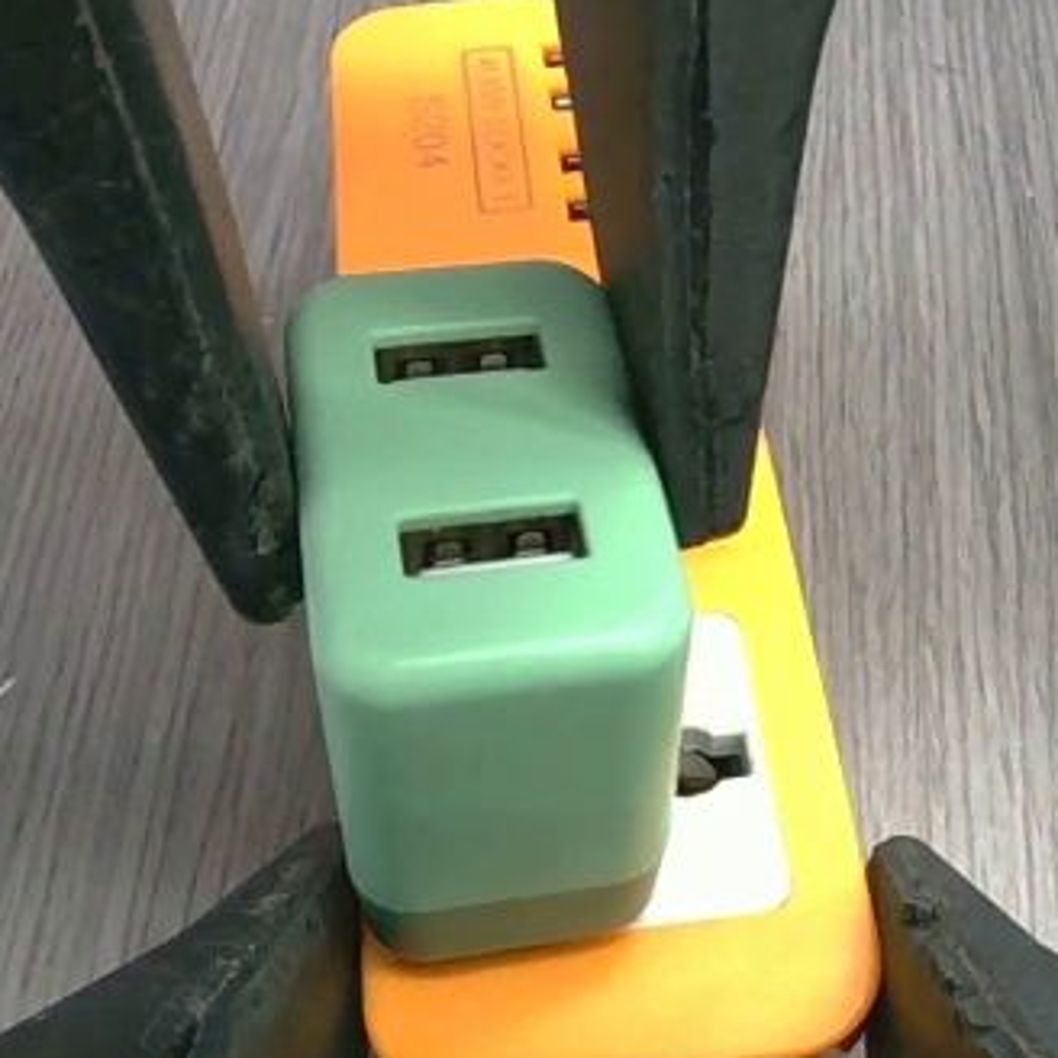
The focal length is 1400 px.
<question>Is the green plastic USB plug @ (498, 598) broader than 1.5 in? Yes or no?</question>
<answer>no</answer>
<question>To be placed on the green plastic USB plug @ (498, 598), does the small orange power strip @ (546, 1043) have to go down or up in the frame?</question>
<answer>up</answer>
